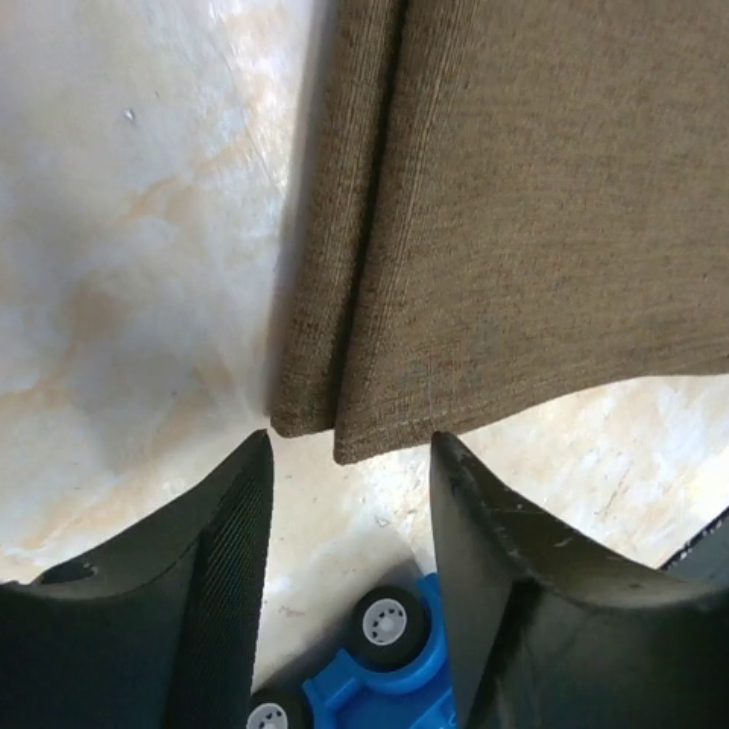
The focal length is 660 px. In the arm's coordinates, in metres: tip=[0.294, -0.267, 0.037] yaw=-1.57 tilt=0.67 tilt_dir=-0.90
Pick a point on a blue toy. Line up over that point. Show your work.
Blue toy: at (380, 690)
Where the gripper would land: (308, 409)
Offset right in the picture ~ 0.013 m
Offset up in the picture ~ -0.096 m
Picture right, in the arm's axes = (cos(yaw), sin(yaw)) = (cos(-1.57), sin(-1.57)) = (0.001, -1.000)
Picture up, in the arm's axes = (-sin(yaw), cos(yaw)) = (1.000, 0.001)
Move = offset right * picture right + offset up * picture up = 0.013 * (0.001, -1.000) + (-0.096) * (1.000, 0.001) = (-0.096, -0.013) m
Target = tip + move = (0.294, -0.267) + (-0.096, -0.013) = (0.198, -0.280) m
Distance to move = sqrt((-0.096)**2 + (-0.013)**2) = 0.097 m
Lined up to begin with (within 0.02 m)? 0.097 >= 0.02, so no
